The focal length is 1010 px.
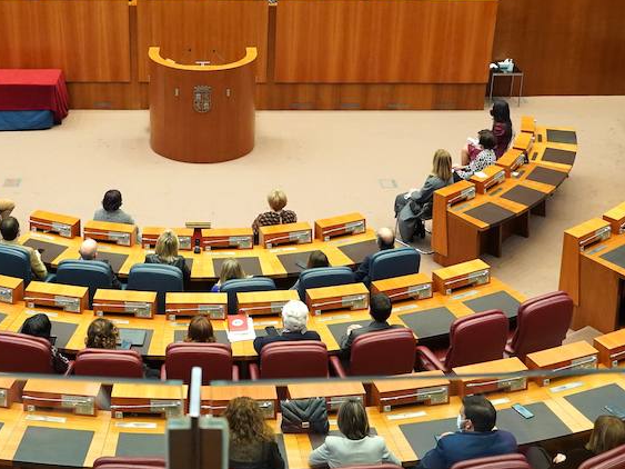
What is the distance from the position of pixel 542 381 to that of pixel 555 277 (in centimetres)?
392

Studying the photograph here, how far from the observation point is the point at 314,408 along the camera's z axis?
500cm

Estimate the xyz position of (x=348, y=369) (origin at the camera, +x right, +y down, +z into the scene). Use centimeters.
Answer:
(20, 82, 635)

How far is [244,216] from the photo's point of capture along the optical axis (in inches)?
391

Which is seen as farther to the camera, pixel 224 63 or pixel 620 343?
pixel 224 63

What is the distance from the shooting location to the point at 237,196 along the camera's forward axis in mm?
10345

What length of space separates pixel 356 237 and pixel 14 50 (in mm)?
5822

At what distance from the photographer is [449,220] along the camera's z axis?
355 inches

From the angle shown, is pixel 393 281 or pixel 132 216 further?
pixel 132 216

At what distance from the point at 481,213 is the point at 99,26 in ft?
18.5

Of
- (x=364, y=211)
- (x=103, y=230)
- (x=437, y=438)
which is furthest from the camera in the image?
(x=364, y=211)

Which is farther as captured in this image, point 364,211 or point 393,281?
point 364,211

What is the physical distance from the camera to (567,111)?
13.3 meters

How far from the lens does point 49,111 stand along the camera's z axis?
11.7m

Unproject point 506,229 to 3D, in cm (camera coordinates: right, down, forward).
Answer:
(179, -6, 971)

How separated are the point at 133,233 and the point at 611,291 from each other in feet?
12.4

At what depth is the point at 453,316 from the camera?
7.03 m

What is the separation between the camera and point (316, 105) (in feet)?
42.3

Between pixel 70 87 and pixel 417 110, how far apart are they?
174 inches

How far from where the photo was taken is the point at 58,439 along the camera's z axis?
485 cm

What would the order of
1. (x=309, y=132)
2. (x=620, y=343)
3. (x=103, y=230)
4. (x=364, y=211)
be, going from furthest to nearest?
1. (x=309, y=132)
2. (x=364, y=211)
3. (x=103, y=230)
4. (x=620, y=343)

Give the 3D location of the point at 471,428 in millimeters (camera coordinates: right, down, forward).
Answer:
(746, 917, 5066)

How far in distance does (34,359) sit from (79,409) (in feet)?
5.08
